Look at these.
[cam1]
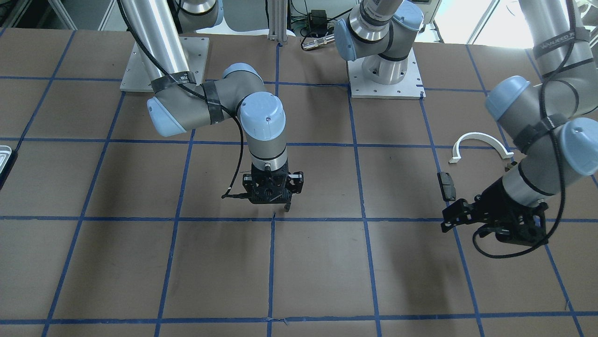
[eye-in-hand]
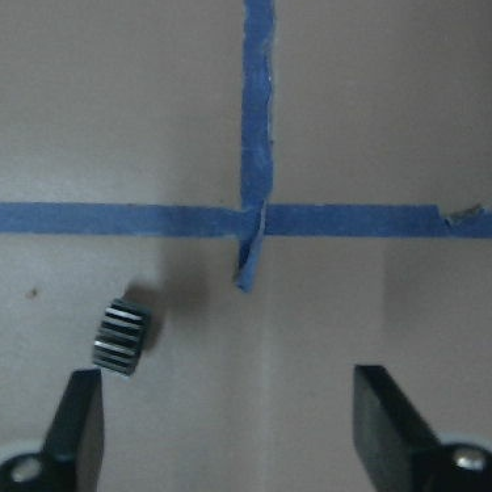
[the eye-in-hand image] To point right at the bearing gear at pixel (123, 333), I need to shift 3 centimetres to the left and 1 centimetre up.
